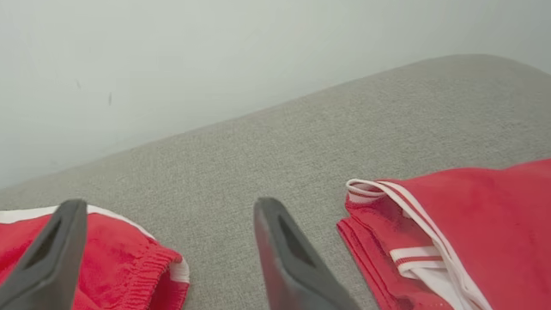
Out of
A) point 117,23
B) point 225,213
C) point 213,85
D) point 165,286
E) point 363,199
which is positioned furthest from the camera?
point 213,85

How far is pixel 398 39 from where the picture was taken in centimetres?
62.7

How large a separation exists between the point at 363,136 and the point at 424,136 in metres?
0.045

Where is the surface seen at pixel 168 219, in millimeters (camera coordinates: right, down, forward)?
(-80, 49, 312)

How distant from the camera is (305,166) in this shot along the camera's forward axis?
34.6cm

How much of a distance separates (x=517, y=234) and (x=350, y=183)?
8.6 centimetres

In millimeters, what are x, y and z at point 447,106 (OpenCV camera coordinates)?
(143, -41, 398)

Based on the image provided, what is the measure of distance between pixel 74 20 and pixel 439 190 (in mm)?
444

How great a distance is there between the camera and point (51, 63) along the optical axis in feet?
1.643

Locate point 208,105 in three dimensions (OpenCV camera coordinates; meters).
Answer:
(-0.094, -0.071, 0.597)

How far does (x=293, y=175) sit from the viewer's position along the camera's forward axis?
33.8 cm

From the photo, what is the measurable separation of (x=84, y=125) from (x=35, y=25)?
0.148 metres

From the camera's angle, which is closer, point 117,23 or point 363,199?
point 363,199

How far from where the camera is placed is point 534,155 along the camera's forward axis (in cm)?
33.0

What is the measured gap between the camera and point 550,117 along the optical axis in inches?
14.59

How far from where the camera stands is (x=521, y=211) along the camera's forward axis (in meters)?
0.253

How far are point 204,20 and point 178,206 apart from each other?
0.301 m

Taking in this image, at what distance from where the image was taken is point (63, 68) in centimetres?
50.9

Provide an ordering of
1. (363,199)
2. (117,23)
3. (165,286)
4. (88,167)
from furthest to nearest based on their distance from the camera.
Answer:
1. (117,23)
2. (88,167)
3. (363,199)
4. (165,286)

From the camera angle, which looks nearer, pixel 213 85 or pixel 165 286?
pixel 165 286

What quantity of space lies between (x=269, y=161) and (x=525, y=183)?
0.558ft

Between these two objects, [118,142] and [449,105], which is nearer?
[449,105]

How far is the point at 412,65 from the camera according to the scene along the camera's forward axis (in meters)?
0.503
